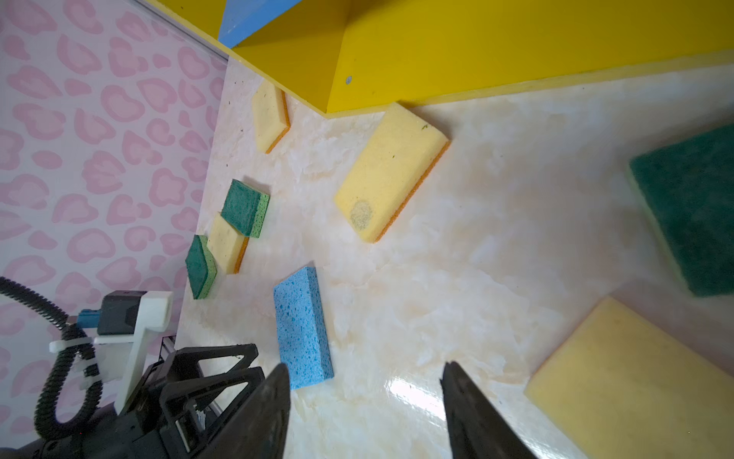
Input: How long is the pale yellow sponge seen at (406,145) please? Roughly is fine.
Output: 11cm
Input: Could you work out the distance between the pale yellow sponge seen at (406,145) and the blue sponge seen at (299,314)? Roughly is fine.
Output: 21cm
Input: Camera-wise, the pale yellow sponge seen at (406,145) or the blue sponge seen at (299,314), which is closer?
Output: the pale yellow sponge
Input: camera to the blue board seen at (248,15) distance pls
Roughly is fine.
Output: 19cm
